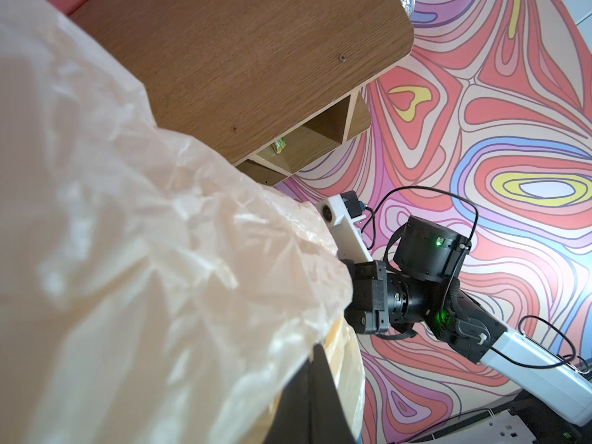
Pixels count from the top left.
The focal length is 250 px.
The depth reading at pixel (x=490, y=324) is 29 centimeters.
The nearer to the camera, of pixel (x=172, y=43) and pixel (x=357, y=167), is pixel (x=172, y=43).
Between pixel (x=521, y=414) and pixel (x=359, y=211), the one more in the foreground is pixel (x=359, y=211).
